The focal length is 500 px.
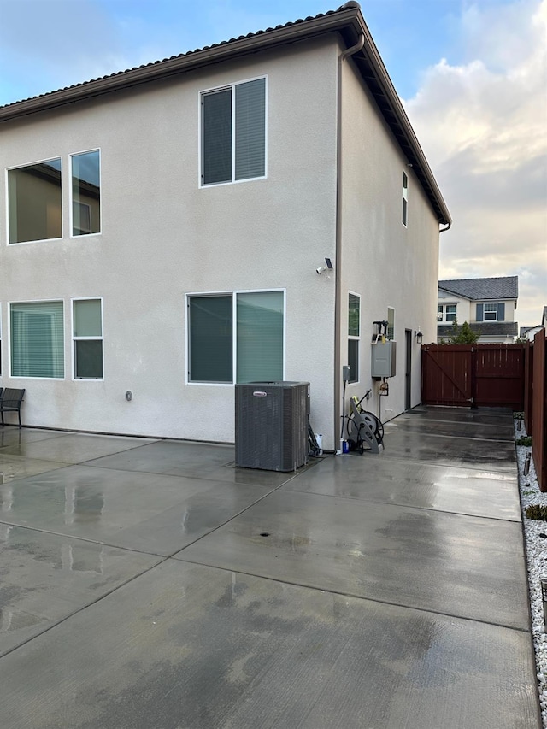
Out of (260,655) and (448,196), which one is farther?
(448,196)

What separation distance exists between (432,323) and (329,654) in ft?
55.7

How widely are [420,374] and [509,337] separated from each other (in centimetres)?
2313

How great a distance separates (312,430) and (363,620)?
4735 mm

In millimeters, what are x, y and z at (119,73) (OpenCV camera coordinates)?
(-2615, -4925, 8453)

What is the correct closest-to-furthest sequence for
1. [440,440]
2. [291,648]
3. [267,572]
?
1. [291,648]
2. [267,572]
3. [440,440]

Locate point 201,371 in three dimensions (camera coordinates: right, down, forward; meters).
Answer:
(-1.24, 0.12, 8.53)

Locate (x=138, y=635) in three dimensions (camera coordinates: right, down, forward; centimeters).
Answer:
(-77, 154, 284)

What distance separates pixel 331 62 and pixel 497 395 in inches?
415

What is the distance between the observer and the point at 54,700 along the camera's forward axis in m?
2.31

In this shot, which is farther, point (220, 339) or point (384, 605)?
point (220, 339)

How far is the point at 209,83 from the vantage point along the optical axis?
26.7 ft

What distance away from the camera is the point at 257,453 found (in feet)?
22.1

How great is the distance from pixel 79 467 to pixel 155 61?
21.4 feet

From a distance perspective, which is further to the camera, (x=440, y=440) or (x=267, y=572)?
(x=440, y=440)

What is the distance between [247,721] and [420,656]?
1.01 meters

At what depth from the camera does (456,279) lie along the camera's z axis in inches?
1657

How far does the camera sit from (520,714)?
224cm

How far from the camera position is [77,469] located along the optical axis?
6.78m

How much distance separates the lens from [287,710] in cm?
226

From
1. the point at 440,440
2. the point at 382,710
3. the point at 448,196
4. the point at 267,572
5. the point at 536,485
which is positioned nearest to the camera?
the point at 382,710

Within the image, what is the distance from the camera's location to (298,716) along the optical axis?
2.22 metres

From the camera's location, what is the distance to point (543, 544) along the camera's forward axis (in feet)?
13.6
